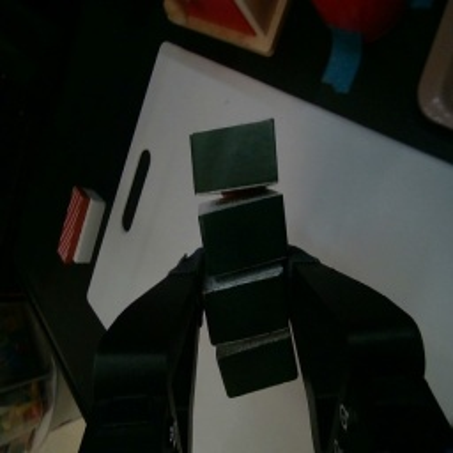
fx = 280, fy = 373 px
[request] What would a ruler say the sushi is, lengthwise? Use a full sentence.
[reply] In the real world, the longest dimension of the sushi is about 1.3 inches.
